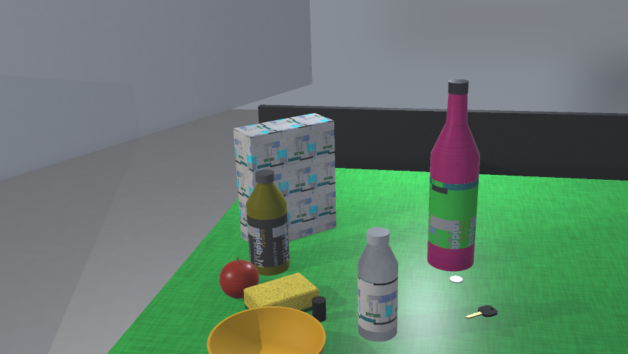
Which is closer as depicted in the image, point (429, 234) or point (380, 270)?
point (380, 270)

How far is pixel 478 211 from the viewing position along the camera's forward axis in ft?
4.209

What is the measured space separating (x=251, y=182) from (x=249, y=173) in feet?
0.056

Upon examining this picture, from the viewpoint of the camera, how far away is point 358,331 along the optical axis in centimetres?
90.9

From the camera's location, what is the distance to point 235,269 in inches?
38.61

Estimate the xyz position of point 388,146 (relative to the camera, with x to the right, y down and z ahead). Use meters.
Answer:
(0.170, -0.069, 1.500)

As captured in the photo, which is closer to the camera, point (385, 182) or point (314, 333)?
point (314, 333)

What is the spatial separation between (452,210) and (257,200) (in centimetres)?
30.4

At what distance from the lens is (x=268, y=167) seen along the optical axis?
3.664ft

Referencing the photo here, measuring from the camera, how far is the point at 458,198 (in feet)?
3.343

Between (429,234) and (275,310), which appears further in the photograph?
(429,234)

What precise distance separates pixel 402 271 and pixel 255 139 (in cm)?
32.2

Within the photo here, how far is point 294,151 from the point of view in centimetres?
113.5

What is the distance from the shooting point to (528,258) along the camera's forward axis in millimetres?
1098

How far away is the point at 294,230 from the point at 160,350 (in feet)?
1.220

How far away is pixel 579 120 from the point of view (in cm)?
139.2

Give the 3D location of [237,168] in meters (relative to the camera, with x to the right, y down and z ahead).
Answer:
(-0.133, -0.015, 1.151)
